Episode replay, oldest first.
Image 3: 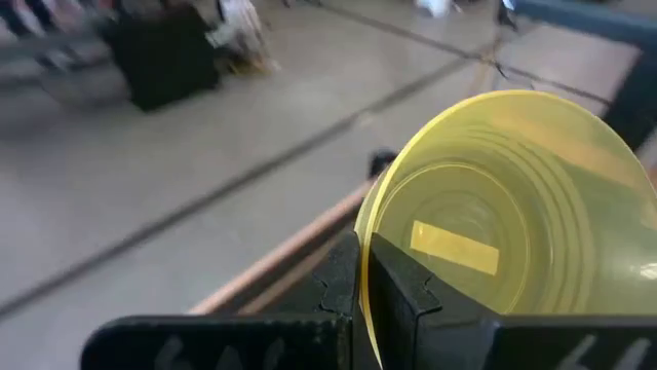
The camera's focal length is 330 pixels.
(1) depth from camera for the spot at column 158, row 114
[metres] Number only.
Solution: 2.40
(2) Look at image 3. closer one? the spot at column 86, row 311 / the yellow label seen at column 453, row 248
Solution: yellow label seen at column 453, row 248
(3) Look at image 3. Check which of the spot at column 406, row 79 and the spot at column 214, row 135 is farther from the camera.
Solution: spot at column 406, row 79
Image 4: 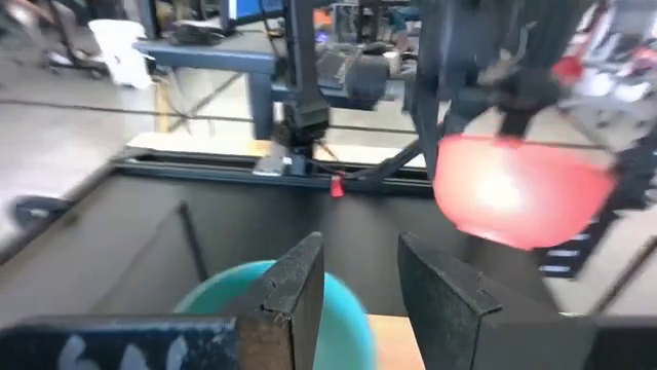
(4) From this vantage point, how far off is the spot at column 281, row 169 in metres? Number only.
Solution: 0.64
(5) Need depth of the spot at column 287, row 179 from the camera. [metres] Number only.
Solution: 0.64
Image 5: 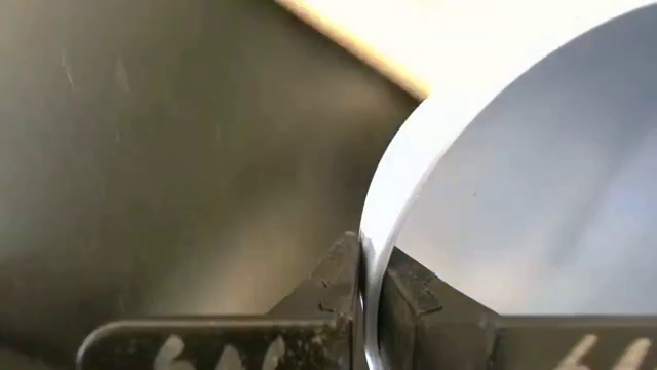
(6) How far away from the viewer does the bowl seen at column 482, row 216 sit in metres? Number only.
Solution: 0.13
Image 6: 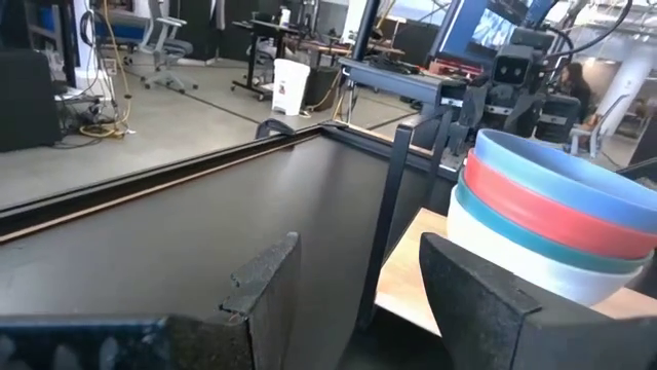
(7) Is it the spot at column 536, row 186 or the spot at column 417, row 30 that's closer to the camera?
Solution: spot at column 536, row 186
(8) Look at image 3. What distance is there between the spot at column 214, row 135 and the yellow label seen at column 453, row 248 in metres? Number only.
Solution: 2.23
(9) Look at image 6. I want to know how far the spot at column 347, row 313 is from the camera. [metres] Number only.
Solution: 0.31
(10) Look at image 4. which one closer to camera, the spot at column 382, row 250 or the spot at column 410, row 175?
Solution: spot at column 382, row 250
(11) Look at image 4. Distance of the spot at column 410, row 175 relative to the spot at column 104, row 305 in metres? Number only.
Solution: 0.54
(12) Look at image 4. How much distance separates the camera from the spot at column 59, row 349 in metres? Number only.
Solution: 0.04
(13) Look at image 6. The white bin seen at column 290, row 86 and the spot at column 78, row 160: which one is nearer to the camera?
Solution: spot at column 78, row 160
